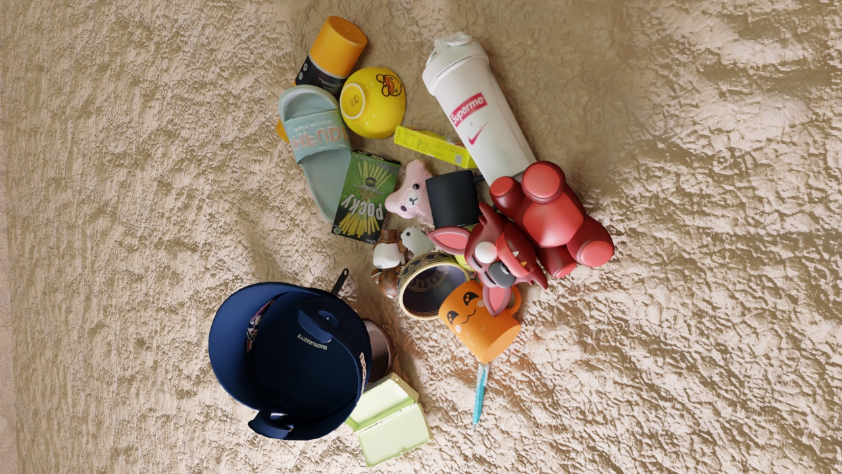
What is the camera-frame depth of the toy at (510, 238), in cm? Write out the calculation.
Opposite edges: (487, 311), (602, 225)
Physical span across the view ≈ 18.6 cm
Apparent span = √((602 - 487)² + (311 - 225)²) = 144 px
Focal length ≈ 600 px
Depth = focal length × physical span / apparent span = 600 × 18.6 / 144 = 77.5 cm
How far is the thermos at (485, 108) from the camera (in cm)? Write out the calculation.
Opposite edges: (440, 37), (510, 176)
Physical span across the view ≈ 21.5 cm
Apparent span = √((510 - 440)² + (176 - 37)²) = 156 px
Depth = focal length × physical span / apparent span = 600 × 21.5 / 156 = 82.7 cm
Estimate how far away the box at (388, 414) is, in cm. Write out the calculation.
Opposite edges: (349, 427), (417, 393)
Physical span across the view ≈ 13.5 cm
Apparent span = √((417 - 349)² + (427 - 393)²) = 76 px
Depth = focal length × physical span / apparent span = 600 × 13.5 / 76 = 106.6 cm
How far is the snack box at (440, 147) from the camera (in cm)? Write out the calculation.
Opposite edges: (394, 134), (474, 163)
Physical span across the view ≈ 13.0 cm
Apparent span = √((474 - 394)² + (163 - 134)²) = 85 px
Depth = focal length × physical span / apparent span = 600 × 13.0 / 85 = 91.8 cm
